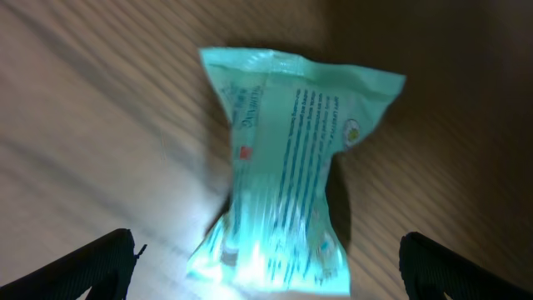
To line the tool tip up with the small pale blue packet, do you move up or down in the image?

up

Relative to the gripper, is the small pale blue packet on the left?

no

